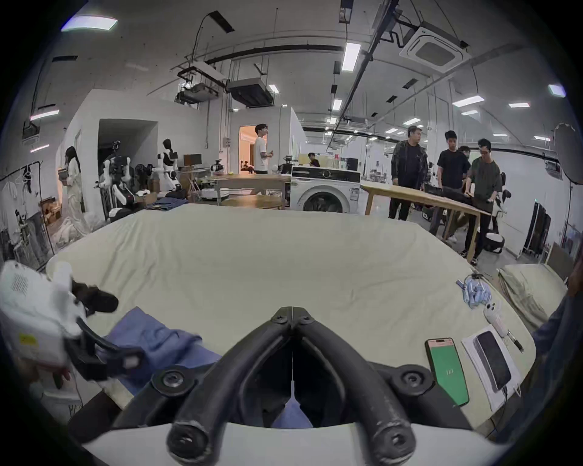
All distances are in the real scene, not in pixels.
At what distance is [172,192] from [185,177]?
1.052 m

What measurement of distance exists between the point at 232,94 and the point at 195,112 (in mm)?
1580

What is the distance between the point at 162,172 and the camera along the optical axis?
2977 mm

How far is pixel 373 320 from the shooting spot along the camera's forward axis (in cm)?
30.4

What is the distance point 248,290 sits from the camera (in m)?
0.382

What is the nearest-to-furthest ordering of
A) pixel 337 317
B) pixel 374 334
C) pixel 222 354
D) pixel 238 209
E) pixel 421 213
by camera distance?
pixel 222 354
pixel 374 334
pixel 337 317
pixel 238 209
pixel 421 213

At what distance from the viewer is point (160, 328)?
0.233 m

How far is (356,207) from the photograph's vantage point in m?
1.409

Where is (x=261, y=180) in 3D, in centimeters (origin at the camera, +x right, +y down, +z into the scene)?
(-27.3, -48.0, 149.6)

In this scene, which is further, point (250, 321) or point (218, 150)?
point (218, 150)

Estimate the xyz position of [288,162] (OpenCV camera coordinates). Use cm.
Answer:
(-5.9, -118.3, 273.4)

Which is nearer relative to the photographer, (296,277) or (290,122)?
(296,277)

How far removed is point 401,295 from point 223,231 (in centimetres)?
69.3

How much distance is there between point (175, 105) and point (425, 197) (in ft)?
21.154

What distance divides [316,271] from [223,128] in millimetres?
6631

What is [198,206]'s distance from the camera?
111.0cm

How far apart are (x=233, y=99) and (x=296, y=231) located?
7045 mm

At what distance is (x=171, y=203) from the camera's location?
1.040 metres

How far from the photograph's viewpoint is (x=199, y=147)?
16.620ft

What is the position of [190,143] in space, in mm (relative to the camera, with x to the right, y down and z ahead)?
(-3379, -3008, 4656)

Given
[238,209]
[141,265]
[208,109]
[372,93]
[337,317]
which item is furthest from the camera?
[372,93]

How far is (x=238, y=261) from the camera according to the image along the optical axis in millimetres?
498

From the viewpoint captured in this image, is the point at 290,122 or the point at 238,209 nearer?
the point at 238,209
